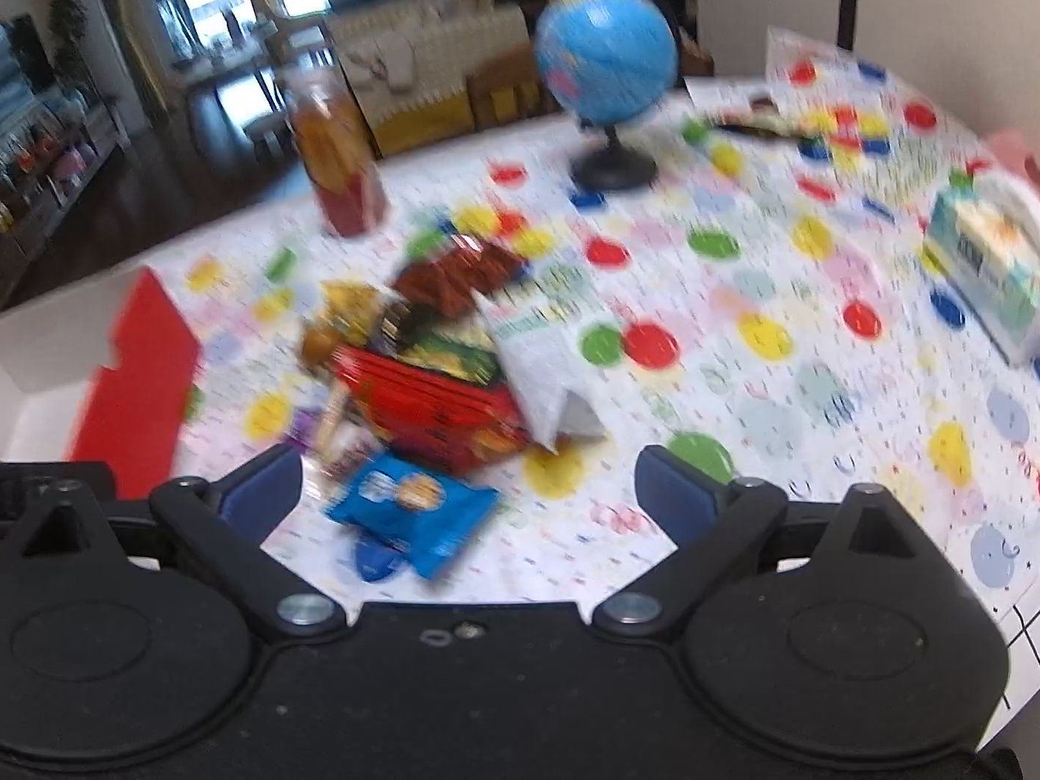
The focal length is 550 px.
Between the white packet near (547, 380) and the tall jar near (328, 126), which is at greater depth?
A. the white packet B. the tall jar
B.
